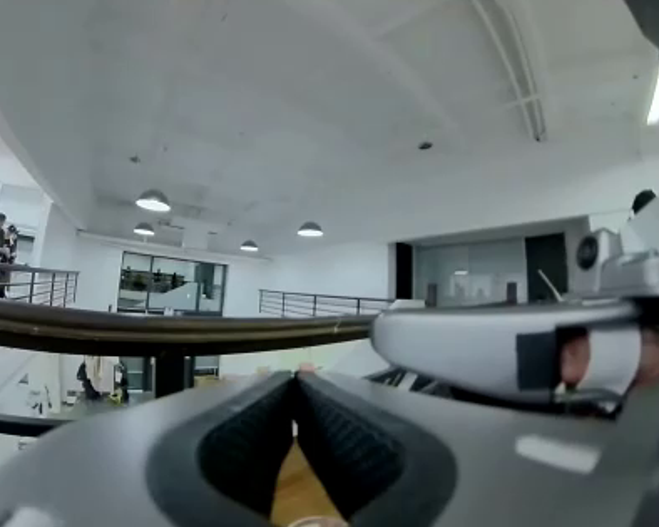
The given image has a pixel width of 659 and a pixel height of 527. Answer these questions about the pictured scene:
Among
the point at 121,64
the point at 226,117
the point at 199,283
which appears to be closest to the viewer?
the point at 121,64

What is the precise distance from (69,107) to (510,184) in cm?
646.9

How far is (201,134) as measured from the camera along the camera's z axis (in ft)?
11.086

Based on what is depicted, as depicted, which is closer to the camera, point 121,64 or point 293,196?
point 121,64

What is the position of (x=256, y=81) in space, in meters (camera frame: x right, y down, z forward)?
(-0.819, -2.206, 2.506)

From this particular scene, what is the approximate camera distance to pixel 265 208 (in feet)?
20.213

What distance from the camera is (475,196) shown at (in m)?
3.935

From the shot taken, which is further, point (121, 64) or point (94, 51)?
point (121, 64)

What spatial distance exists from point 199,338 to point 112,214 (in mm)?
6996

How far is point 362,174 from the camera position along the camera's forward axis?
4.914m

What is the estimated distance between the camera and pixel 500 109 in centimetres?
284.8

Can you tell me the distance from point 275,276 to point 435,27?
685.1 centimetres

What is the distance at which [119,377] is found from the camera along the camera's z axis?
5.201m

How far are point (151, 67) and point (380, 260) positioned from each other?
5024 mm

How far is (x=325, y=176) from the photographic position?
16.314 ft

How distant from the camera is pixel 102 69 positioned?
1767 mm

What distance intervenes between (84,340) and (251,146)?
421.2 centimetres

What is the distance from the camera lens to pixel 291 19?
68.84 inches

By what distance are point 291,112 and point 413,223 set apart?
2.931 meters

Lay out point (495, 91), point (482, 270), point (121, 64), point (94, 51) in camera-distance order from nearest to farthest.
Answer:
point (94, 51)
point (121, 64)
point (495, 91)
point (482, 270)

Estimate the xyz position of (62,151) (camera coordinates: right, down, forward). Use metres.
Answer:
(-3.608, -1.513, 2.102)

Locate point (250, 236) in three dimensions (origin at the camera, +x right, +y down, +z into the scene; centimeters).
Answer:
(-237.9, -79.9, 727.6)

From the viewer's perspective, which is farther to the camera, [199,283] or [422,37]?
[199,283]
